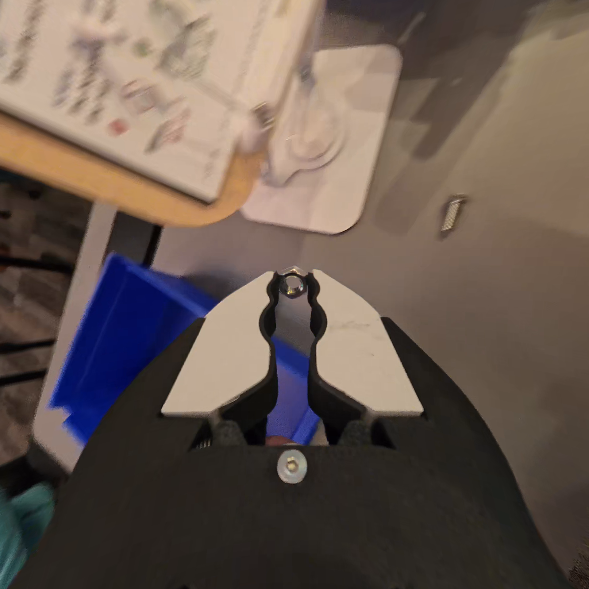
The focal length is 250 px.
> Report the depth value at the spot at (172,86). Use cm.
~13.8 cm
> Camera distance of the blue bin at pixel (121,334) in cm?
~34.5 cm
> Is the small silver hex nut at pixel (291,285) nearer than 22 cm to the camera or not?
yes
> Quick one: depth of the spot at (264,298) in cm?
~10.4 cm
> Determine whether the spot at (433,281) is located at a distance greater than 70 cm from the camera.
no
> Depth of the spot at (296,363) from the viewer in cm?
~25.2 cm
